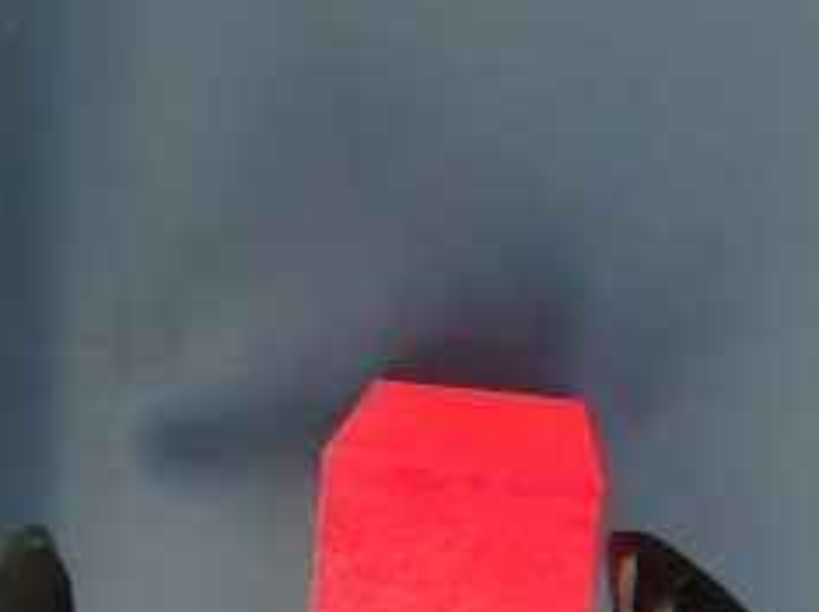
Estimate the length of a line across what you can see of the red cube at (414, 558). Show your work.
Actual size ≈ 3.6 cm
Opposite edges: (316, 549), (591, 575)
Size in pixels = √((591 - 316)² + (575 - 549)²) = 276 px
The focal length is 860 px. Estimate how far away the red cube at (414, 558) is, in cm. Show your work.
Depth = focal length · actual size / size in pixels = 860 · 3.6 / 276 = 11.2 cm
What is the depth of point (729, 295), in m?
0.15
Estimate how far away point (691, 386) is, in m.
0.15
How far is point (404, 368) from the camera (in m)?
0.15
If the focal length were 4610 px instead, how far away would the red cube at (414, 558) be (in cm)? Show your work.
Depth = focal length · actual size / size in pixels = 4610 · 3.6 / 276 = 60.1 cm
